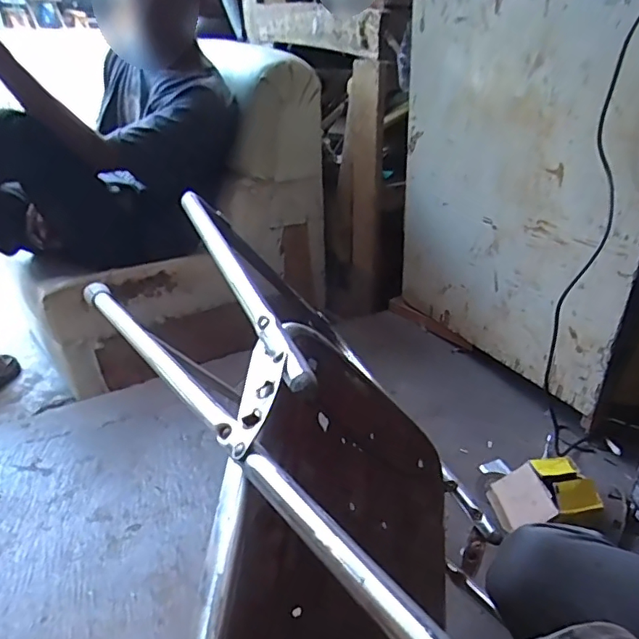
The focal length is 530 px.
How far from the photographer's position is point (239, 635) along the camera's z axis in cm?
37.1

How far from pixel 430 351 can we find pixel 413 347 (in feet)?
0.138

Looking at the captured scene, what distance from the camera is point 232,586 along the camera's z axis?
1.238ft

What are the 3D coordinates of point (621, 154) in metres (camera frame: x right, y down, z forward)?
(0.446, -0.241, 0.773)

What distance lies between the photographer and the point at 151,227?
1327 mm

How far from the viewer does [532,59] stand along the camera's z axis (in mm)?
855

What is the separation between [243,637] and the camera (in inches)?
14.68

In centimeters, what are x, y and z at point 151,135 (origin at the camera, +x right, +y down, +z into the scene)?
(-33.2, -36.6, 117.4)

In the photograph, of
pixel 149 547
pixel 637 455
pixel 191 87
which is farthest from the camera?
pixel 191 87

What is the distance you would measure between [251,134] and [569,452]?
3.153 ft

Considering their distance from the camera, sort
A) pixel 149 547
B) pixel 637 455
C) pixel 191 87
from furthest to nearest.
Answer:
pixel 191 87 → pixel 637 455 → pixel 149 547

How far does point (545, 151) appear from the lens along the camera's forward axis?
0.888 meters

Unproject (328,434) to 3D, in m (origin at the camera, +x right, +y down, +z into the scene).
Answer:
(0.010, 0.116, 0.530)

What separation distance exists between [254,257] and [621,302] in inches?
23.89

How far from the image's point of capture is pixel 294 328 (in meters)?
0.530

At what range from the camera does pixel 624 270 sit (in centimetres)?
81.6

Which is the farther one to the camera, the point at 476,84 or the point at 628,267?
the point at 476,84

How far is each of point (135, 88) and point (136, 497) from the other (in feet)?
2.925

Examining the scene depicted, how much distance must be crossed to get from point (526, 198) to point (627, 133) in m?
0.199

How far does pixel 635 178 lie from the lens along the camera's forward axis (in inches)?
29.95

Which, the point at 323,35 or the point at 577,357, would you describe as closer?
the point at 577,357

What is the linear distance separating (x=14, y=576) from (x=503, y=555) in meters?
0.676

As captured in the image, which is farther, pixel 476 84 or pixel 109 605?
pixel 476 84
